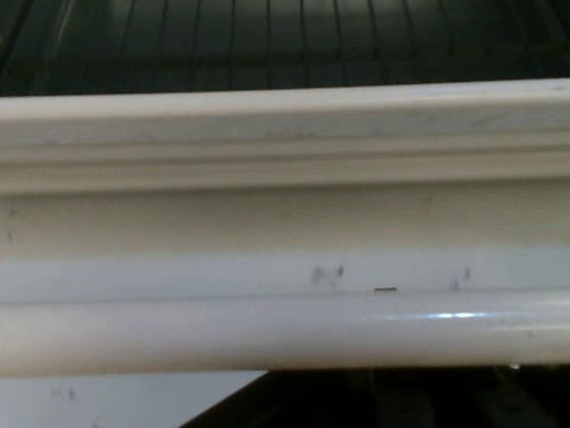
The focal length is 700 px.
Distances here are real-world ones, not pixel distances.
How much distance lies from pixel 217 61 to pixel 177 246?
0.17m

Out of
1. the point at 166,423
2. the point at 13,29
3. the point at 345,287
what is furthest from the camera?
the point at 13,29

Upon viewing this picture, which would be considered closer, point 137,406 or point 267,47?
point 137,406

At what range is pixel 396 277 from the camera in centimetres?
38.9

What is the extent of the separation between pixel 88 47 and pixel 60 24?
41mm

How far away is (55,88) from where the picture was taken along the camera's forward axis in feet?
1.63

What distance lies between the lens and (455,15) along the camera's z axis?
0.55 m

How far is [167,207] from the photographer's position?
0.43m

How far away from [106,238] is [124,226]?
0.01 meters

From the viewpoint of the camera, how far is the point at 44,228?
1.381 feet

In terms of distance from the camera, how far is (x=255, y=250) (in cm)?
40.7

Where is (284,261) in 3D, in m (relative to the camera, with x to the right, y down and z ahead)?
(0.000, 0.027, 0.401)

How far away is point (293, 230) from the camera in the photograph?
0.42 metres

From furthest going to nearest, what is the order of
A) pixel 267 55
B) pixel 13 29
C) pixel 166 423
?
pixel 267 55, pixel 13 29, pixel 166 423

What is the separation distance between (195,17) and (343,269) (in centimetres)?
26.6

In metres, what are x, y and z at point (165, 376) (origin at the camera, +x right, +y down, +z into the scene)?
(-0.060, 0.082, 0.351)

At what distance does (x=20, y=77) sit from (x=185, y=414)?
253mm

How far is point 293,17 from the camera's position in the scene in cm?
55.3

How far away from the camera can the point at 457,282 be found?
38.5 centimetres

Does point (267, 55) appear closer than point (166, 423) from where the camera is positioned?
No

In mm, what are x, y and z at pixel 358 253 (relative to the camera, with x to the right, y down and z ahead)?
(42, 23, 402)

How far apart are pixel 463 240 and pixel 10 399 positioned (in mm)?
257

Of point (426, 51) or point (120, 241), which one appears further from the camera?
point (426, 51)
